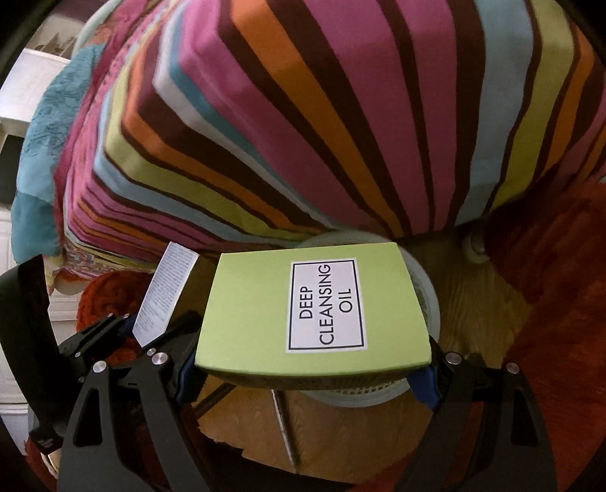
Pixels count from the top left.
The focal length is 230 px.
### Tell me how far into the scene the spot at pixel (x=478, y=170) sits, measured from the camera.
14.3 centimetres

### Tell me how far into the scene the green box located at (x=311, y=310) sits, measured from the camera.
8.7 centimetres

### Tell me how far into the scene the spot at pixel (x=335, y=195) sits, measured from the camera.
19.5 centimetres

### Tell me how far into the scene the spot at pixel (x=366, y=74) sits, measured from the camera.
7.9 centimetres

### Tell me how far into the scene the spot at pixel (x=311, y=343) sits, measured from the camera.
7.8 centimetres

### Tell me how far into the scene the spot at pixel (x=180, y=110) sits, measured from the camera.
9.7 centimetres

